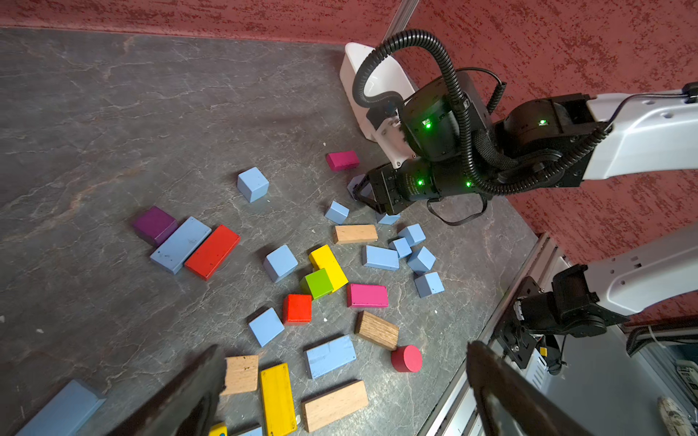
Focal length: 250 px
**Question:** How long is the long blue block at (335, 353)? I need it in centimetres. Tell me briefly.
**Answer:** The longest visible dimension of the long blue block at (335, 353) is 5.9 cm.

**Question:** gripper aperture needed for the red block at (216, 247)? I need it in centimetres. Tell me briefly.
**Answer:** The red block at (216, 247) is approximately 3.2 cm in width.

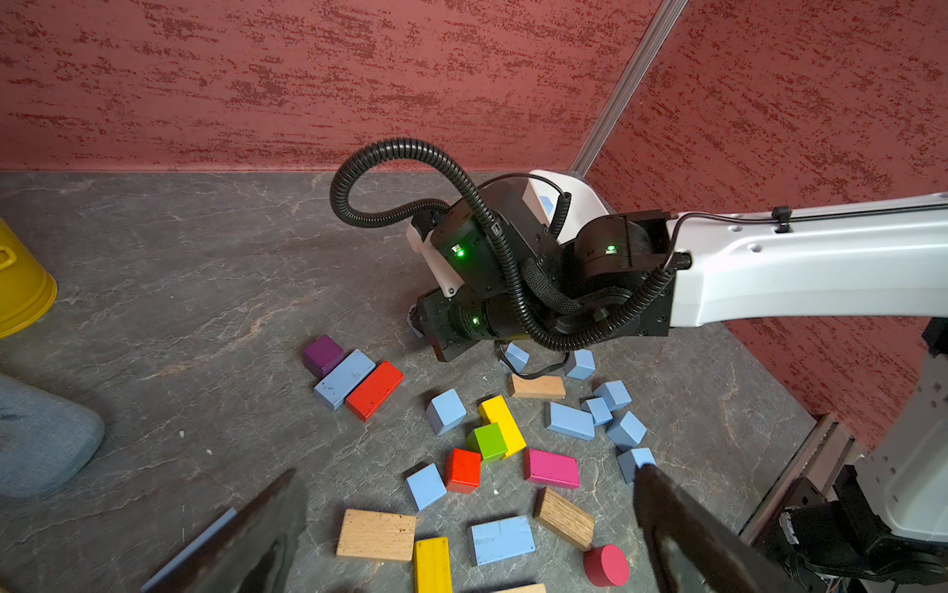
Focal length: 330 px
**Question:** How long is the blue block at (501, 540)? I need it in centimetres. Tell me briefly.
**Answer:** The longest visible dimension of the blue block at (501, 540) is 6.0 cm.

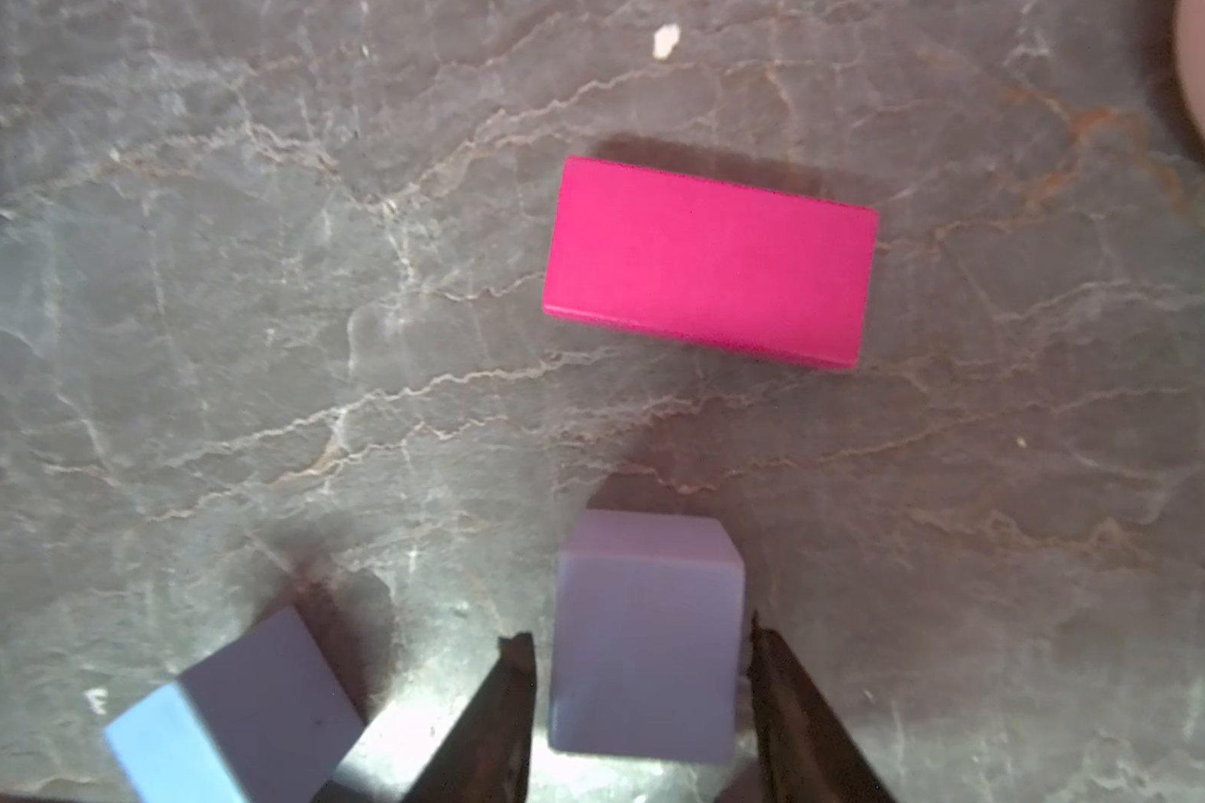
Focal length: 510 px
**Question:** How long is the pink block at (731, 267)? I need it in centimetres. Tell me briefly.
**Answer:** The longest visible dimension of the pink block at (731, 267) is 6.0 cm.

